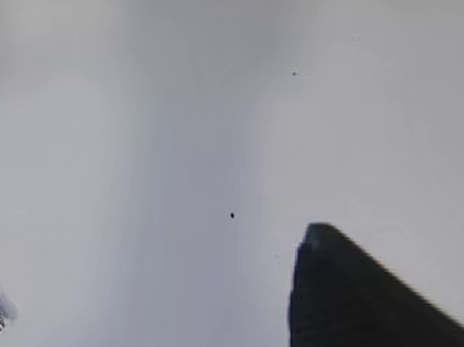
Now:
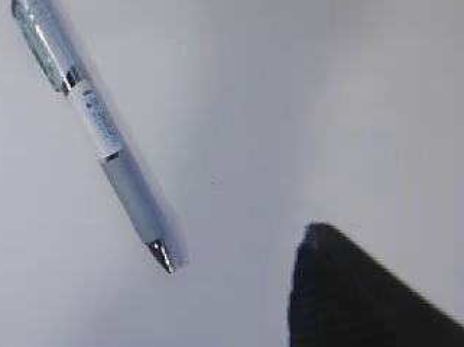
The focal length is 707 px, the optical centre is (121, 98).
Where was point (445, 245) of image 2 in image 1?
[204, 209]
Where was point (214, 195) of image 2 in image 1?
[11, 247]
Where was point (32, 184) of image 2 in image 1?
out of view
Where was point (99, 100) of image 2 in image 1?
out of view
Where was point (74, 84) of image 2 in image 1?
out of view
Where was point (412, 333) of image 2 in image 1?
on the gripper
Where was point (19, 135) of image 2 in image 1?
out of view
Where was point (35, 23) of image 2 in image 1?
out of view
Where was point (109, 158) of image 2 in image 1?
out of view
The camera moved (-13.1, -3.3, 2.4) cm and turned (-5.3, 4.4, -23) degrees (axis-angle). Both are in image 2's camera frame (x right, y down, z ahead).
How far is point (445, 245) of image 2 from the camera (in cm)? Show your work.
In image 1: (204, 209)
Lens distortion: small
With the camera's turn undone = (204, 209) rotated by (5.3, -4.4, 23) degrees = (114, 157)
Disparity in x = 114 - 445 = -331 px
Pixels from centre = 114 - 121 = -7 px
Depth = (focal length * move right - pixels from centre * move ahead) / disparity = (707 * (-13.1) - (-7) * 2.4) / (-331) = (-9261.7 - (-16.8)) / (-331) = -9244.9 / (-331) = 27.9 cm
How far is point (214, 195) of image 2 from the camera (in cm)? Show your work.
In image 1: (11, 247)
Lens distortion: small
With the camera's turn undone = (11, 247) rotated by (5.3, -4.4, 23) degrees = (-79, 118)
Disparity in x = -79 - 214 = -293 px
Pixels from centre = -79 - 121 = -200 px
Depth = (focal length * move right - pixels from centre * move ahead) / disparity = (707 * (-13.1) - (-200) * 2.4) / (-293) = (-9261.7 - (-480)) / (-293) = -8781.7 / (-293) = 30.0 cm
